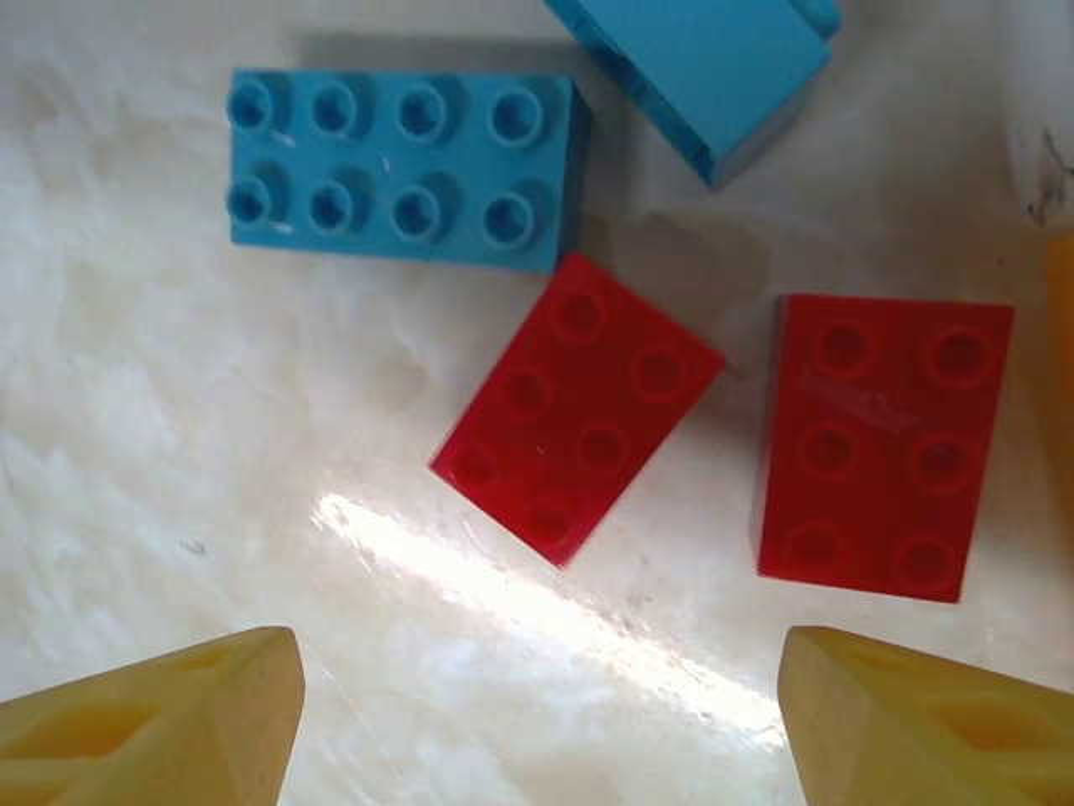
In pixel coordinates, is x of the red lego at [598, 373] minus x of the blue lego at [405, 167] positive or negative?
positive

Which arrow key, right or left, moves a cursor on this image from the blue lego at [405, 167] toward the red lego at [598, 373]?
right

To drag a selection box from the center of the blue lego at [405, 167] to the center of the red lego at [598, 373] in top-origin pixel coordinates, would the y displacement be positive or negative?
positive

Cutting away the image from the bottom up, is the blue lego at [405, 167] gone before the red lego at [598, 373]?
no

